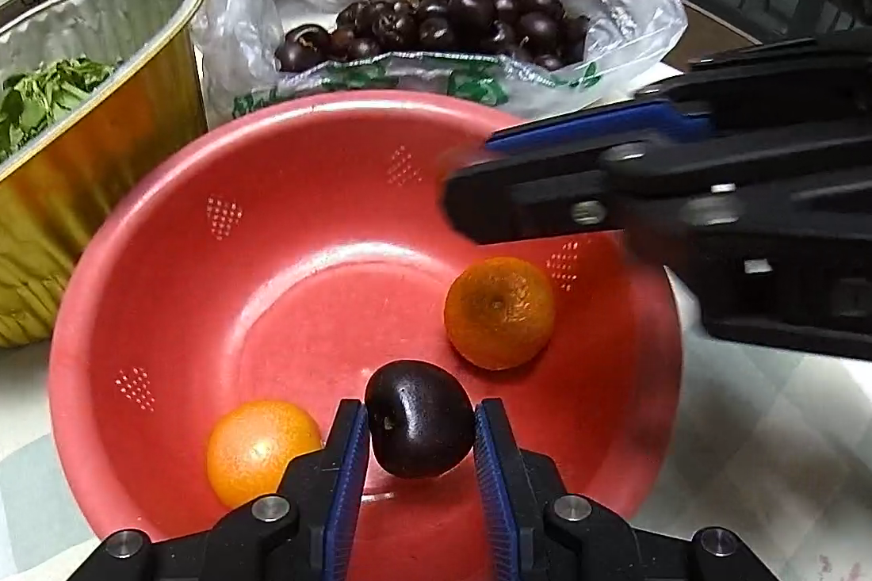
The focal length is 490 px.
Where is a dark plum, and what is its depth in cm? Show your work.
Position in the image: (421, 430)
Edge pixels: (412, 359), (431, 477)
Size in pixels = sqrt((431 - 412)^2 + (477 - 359)^2) = 120 px
Actual size ≈ 3.0 cm
Distance from the camera = focal length * actual size / size in pixels = 490 * 3.0 / 120 = 12.2 cm
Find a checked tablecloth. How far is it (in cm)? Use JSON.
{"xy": [792, 497], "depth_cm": 14.3}
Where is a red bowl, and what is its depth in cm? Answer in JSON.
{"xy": [292, 227], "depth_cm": 20.3}
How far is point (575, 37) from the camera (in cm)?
25.1
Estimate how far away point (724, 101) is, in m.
0.088
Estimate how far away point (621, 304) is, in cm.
14.0
